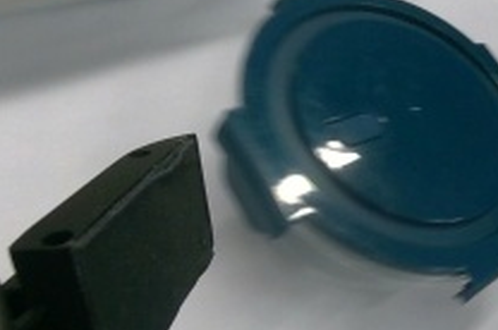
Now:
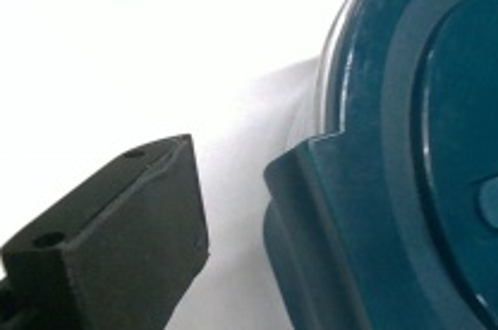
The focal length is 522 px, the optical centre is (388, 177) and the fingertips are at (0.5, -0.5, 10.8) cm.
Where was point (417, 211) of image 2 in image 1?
[296, 139]
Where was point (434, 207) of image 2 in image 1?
[306, 136]
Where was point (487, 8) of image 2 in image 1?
[334, 34]
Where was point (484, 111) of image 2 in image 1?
[335, 87]
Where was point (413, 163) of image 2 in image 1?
[290, 117]
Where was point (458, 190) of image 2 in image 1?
[320, 126]
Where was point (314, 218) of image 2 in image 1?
[236, 149]
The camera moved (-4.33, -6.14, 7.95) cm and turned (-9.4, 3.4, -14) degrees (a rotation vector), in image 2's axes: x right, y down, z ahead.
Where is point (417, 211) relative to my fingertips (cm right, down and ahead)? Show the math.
In image 1: (296, 139)
Lens distortion: small
Without the rotation = (296, 139) rotated by (9.4, -3.4, 14) degrees = (284, 25)
Shift in y = 25 - 211 = -186 px
Pixels from centre = 25 - 177 = -152 px
Depth = (focal length · move down - pixels from centre · move ahead) / shift = (522 · (-6.14) - (-152) · 7.95) / (-186) = (-3205.08 - (-1208.4)) / (-186) = -1996.68 / (-186) = 10.7 cm
Right of the camera = (x - centre x) · depth / focal length = (417 - 388) · 10.7 / 522 = 0.6 cm
Down from the camera = (y - centre y) · depth / focal length = (211 - 177) · 10.7 / 522 = 0.7 cm
From the fingertips = (right, down, depth) - fingertips = (0.6, 0.7, 10.7) - (0.5, -0.5, 10.8) = (0.1, 1.2, -0.1) cm
Is that point where the fingertips would close? maybe
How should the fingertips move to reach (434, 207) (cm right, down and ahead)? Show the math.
In image 1: (306, 136)
Lens distortion: small
Without the rotation = (306, 136) rotated by (9.4, -3.4, 14) degrees = (295, 24)
Shift in y = 24 - 207 = -183 px
Pixels from centre = 24 - 177 = -153 px
Depth = (focal length · move down - pixels from centre · move ahead) / shift = (522 · (-6.14) - (-153) · 7.95) / (-183) = (-3205.08 - (-1216.35)) / (-183) = -1988.73 / (-183) = 10.9 cm
Right of the camera = (x - centre x) · depth / focal length = (434 - 388) · 10.9 / 522 = 1.0 cm
Down from the camera = (y - centre y) · depth / focal length = (207 - 177) · 10.9 / 522 = 0.6 cm
From the fingertips = (right, down, depth) - fingertips = (1.0, 0.6, 10.9) - (0.5, -0.5, 10.8) = (0.5, 1.1, 0.1) cm
Is that point where the fingertips would close? maybe
